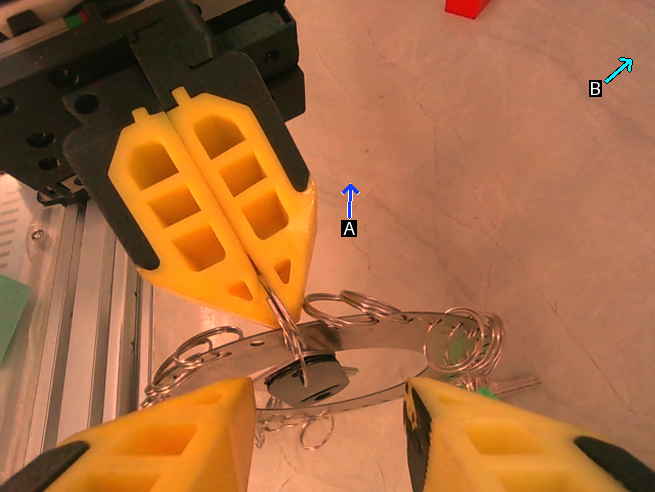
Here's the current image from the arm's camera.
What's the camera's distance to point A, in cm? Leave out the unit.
30.4
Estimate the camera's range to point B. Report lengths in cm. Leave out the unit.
31.9
